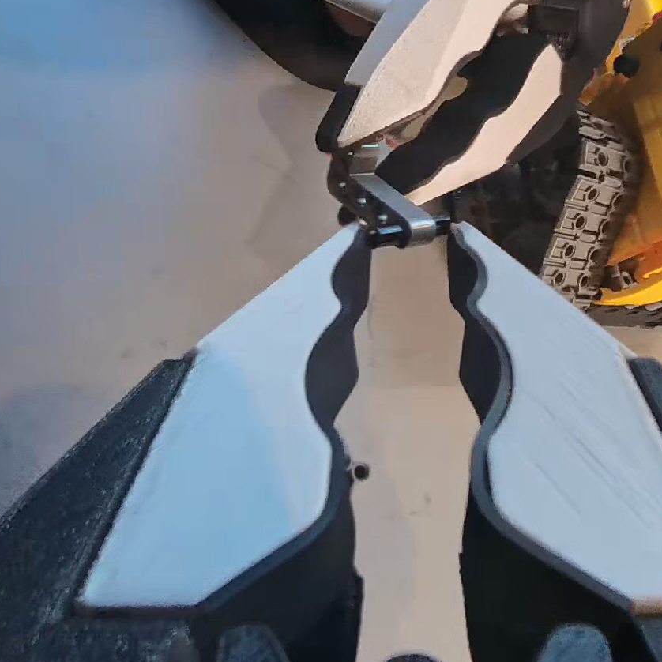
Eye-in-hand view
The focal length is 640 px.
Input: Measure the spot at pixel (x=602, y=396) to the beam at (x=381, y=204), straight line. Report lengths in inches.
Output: 3
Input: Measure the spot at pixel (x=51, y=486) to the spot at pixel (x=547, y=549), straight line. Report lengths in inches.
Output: 2
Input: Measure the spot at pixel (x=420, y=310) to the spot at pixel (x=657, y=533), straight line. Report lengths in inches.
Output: 8
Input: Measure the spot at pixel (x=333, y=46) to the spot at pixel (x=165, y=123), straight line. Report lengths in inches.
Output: 3
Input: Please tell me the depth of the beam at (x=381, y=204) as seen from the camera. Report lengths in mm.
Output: 140
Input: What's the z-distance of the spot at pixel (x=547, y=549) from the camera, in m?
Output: 0.07
